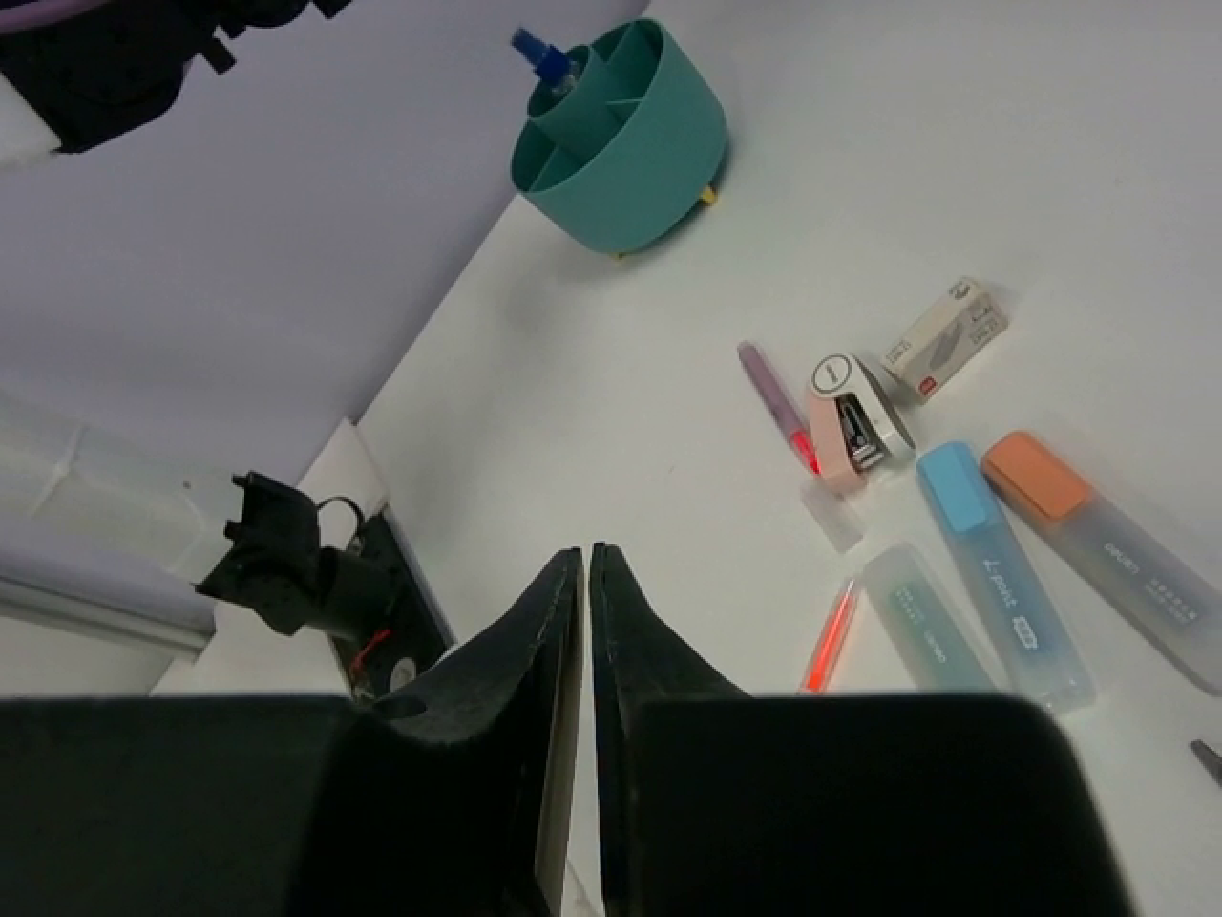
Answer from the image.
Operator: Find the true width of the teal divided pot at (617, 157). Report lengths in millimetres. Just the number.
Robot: 134
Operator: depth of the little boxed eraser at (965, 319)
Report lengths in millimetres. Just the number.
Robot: 334
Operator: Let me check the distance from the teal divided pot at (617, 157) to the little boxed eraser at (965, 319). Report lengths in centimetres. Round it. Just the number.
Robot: 25
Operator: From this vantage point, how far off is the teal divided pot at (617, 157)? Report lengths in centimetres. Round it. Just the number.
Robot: 48
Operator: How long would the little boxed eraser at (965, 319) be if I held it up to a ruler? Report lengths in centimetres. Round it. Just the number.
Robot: 5
